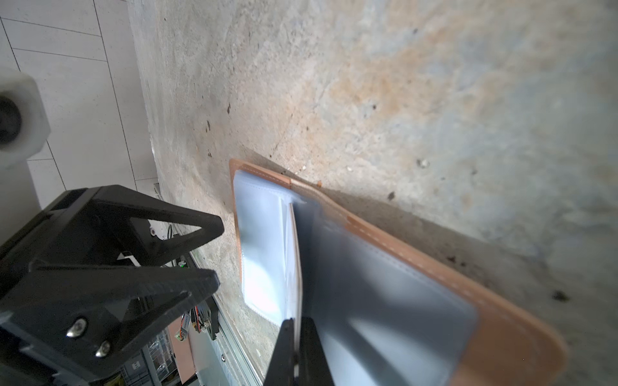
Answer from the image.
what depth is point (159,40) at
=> About 268 millimetres.
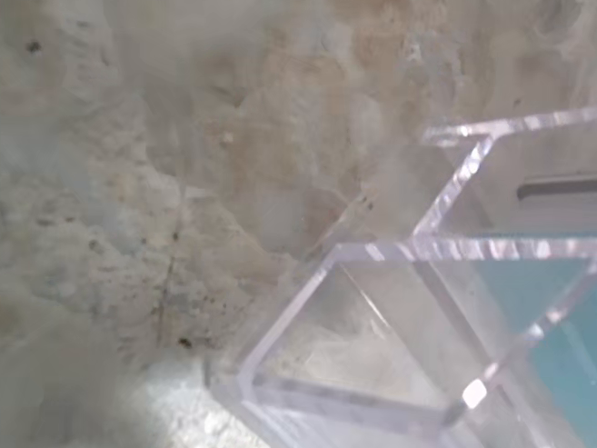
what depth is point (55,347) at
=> About 99 millimetres.
